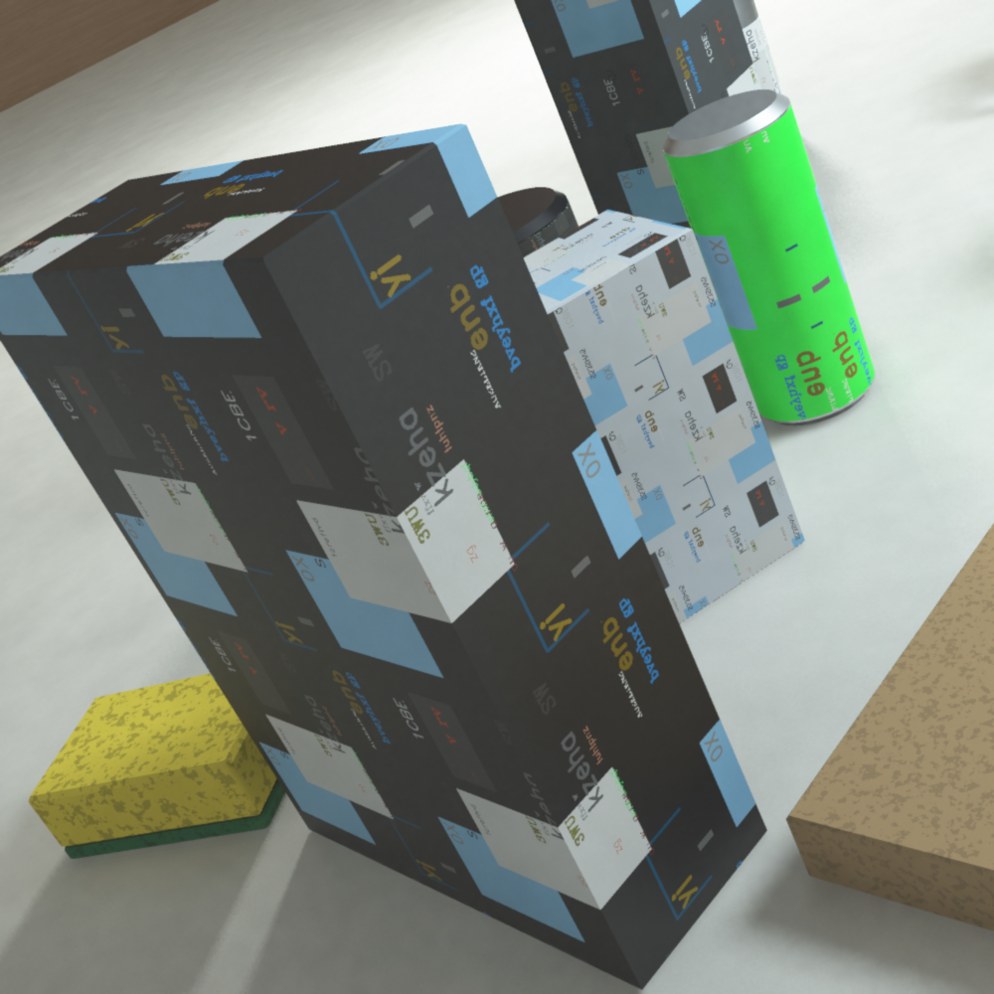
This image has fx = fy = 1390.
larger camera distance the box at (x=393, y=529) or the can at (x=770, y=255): the can
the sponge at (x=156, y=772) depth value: 50.7 cm
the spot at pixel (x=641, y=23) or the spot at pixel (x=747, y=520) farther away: the spot at pixel (x=641, y=23)
